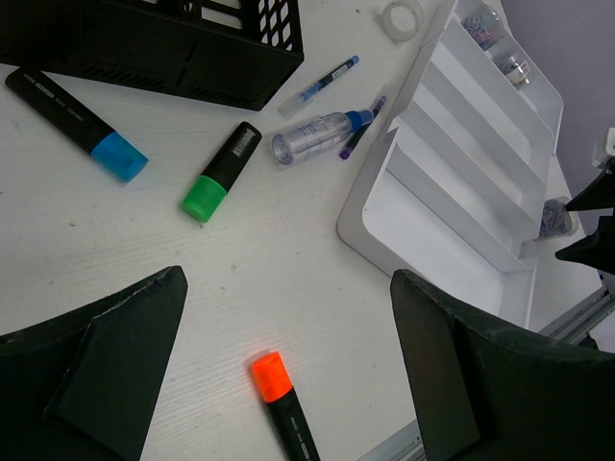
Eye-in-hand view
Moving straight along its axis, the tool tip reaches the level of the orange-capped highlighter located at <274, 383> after 0.02 metres.
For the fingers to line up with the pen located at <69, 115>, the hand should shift 0.16 metres to the left.
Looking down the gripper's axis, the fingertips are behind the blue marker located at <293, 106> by 0.27 metres.
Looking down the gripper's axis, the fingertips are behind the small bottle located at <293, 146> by 0.20 metres.
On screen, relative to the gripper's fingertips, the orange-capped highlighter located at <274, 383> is lower.
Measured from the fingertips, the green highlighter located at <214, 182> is 0.19 metres away.
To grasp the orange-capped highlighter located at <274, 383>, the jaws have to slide left.
